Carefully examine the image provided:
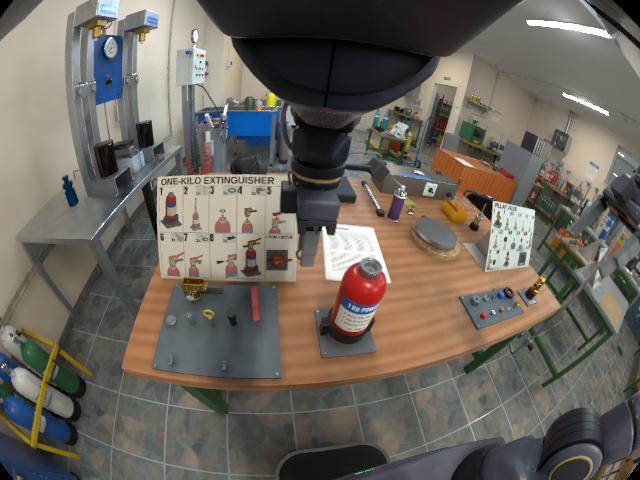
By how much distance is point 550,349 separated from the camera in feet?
4.24

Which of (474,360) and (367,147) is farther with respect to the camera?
(367,147)

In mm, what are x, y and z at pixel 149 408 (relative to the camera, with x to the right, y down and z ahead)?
(-926, 915, 796)

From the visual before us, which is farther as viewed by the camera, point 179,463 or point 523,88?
point 523,88

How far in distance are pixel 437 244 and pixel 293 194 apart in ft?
2.43

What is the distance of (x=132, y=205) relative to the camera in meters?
1.94

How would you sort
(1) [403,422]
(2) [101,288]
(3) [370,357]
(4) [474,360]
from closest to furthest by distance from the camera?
(3) [370,357] < (1) [403,422] < (4) [474,360] < (2) [101,288]

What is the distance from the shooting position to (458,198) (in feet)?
4.33

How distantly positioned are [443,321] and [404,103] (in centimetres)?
780.8

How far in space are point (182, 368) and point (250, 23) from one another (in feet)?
1.91

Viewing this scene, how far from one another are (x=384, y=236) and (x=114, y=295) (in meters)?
1.92

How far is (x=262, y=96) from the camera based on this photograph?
19.045 feet

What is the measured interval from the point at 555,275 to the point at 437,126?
247.06 inches

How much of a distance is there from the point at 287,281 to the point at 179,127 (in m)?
3.57

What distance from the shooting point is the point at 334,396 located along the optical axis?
1.08 metres

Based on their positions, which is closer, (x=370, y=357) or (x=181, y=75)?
(x=370, y=357)

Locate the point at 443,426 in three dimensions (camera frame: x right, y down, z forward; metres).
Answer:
(0.722, 1.090, 0.928)

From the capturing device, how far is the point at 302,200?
0.26 meters

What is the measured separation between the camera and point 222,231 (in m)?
0.61

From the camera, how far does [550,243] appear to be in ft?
8.26

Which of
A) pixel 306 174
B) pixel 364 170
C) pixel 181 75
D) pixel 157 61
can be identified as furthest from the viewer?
pixel 157 61

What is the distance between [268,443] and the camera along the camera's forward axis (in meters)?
0.83

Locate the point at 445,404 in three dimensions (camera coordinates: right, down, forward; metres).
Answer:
(0.768, 1.007, 1.043)
